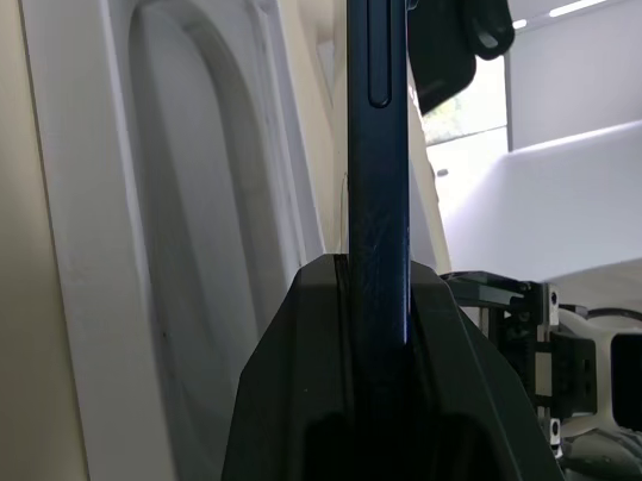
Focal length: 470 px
Distance of the phone at x=378, y=155 from the lens?
(A) 10.2 centimetres
(B) 6.9 centimetres

B

What is the direct line distance between the spot at x=281, y=86 and the phone at x=378, y=155?
(A) 13.8 centimetres
(B) 8.8 centimetres

A

Estimate how far from the lens the spot at x=281, y=86 is.
(A) 19.5 centimetres
(B) 8.8 centimetres
(C) 5.9 centimetres
(D) 13.1 centimetres

A

When you look at this picture and think about how far things are from the camera, which would you say is nearer, the spot at x=225, y=139 or the spot at x=512, y=337?
(A) the spot at x=225, y=139
(B) the spot at x=512, y=337

A

does the spot at x=567, y=376 sit closer to the lens than the spot at x=126, y=313 does
(A) Yes
(B) No

B

